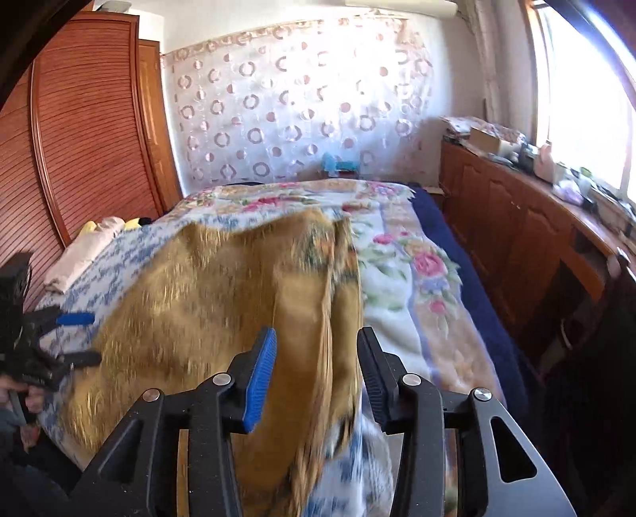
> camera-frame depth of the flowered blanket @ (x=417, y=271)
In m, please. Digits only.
0.713
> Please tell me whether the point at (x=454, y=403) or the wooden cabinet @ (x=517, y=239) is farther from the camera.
wooden cabinet @ (x=517, y=239)
